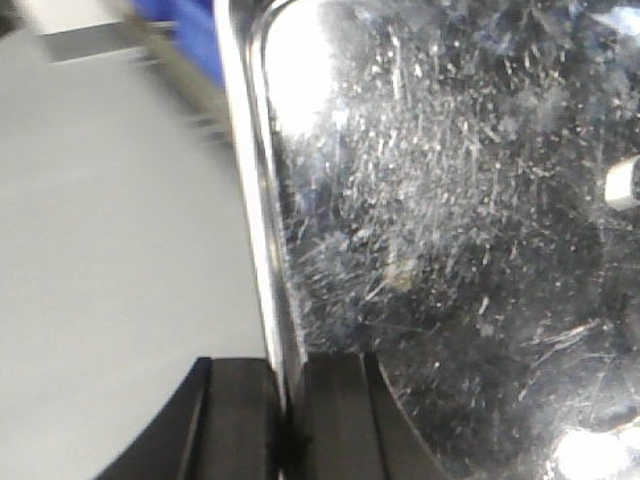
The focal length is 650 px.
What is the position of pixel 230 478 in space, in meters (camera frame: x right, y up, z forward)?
(-0.012, -0.033, 0.091)

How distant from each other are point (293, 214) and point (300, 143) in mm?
18

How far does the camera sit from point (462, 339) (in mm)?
171

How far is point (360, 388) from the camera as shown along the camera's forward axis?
10.6 cm

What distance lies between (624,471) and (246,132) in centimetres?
14.0

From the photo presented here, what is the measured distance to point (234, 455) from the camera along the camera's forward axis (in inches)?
3.75

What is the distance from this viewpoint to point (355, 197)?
6.45 inches

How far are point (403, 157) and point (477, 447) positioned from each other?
74 millimetres

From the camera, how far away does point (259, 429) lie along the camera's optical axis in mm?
100

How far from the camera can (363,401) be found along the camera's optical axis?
10.2 cm

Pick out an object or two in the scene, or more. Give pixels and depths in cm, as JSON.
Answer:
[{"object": "silver tray", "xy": [488, 212], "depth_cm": 17.2}]

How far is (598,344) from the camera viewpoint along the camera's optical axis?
18.6cm

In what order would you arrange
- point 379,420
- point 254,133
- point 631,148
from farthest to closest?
point 631,148, point 254,133, point 379,420

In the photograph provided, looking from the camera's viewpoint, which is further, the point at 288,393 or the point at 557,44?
the point at 557,44

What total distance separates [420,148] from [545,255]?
0.146 feet

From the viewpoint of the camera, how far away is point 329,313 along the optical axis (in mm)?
157

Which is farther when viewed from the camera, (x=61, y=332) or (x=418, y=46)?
(x=61, y=332)

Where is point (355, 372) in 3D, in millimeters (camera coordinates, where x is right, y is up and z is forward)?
(6, -22, 110)
